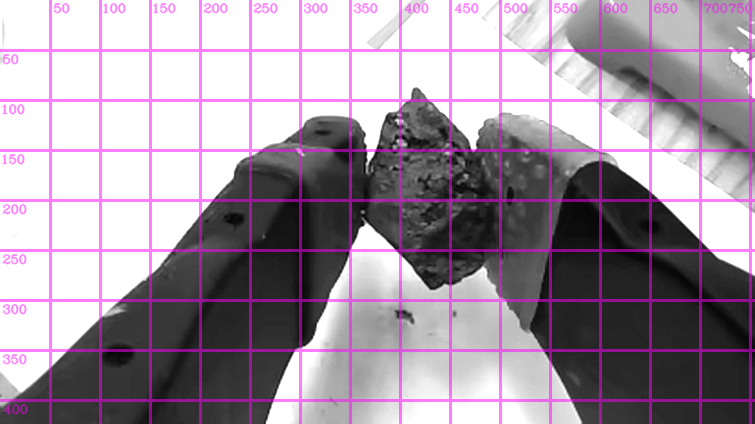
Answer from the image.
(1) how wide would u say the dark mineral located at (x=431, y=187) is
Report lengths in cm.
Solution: About 3 cm
